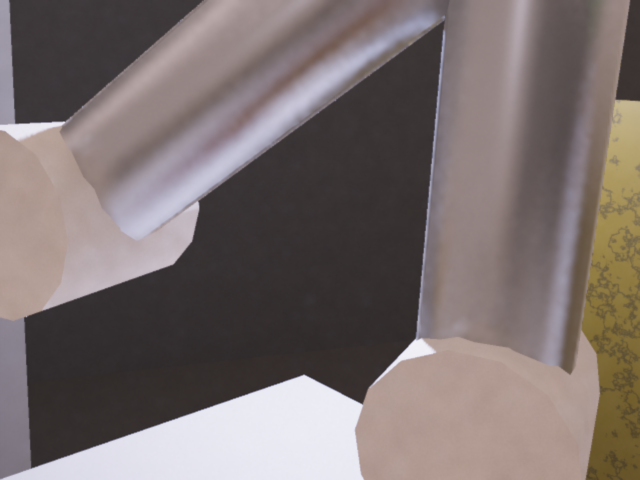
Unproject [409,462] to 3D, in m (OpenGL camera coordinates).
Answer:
(0.041, -0.102, -0.315)

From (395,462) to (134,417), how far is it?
7.682ft

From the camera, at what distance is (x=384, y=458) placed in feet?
1.05

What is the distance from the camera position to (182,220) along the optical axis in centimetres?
42.0

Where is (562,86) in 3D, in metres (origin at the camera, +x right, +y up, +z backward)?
(0.098, 0.062, -0.278)

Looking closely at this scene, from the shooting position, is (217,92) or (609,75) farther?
(217,92)

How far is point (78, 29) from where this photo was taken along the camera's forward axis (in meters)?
2.48

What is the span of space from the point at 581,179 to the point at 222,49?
169 mm

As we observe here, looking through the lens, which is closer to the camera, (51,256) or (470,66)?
(470,66)

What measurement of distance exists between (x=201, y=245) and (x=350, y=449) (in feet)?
7.57

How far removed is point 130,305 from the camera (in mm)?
2795

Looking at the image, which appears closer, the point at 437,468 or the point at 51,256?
the point at 437,468

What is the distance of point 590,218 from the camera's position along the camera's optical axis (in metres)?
0.30

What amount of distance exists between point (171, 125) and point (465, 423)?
0.19 m

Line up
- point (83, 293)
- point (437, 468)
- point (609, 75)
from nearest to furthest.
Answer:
point (609, 75) < point (437, 468) < point (83, 293)

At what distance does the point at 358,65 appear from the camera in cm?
32.1

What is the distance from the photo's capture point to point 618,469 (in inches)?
31.95

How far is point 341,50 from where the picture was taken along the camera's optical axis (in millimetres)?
310

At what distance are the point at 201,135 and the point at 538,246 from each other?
0.17 metres

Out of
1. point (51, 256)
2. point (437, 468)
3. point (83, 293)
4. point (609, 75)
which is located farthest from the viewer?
point (83, 293)

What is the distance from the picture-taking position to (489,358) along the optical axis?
29.0 centimetres

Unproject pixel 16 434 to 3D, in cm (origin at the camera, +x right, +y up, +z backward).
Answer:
(-91.5, -58.6, -207.2)

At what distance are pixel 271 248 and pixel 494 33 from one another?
2711 millimetres
